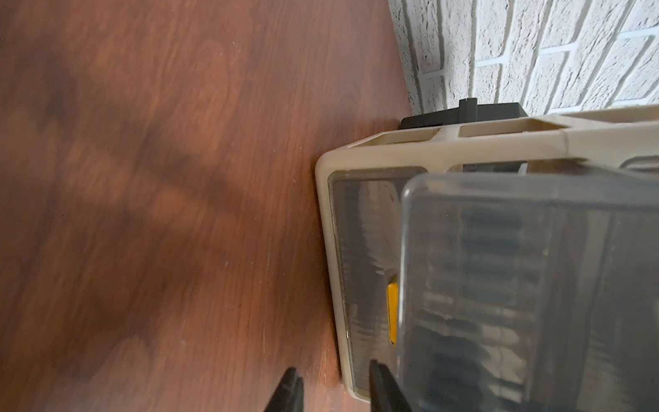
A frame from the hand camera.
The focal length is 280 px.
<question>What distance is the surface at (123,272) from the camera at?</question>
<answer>0.090 m</answer>
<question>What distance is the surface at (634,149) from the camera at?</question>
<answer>0.119 m</answer>
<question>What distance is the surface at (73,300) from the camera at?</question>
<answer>0.079 m</answer>
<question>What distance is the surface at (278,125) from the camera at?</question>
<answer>0.160 m</answer>
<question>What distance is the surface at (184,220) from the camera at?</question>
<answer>0.109 m</answer>
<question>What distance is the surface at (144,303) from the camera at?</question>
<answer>0.096 m</answer>
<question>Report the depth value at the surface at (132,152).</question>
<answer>0.093 m</answer>
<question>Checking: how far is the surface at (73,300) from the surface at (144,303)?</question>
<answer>0.020 m</answer>
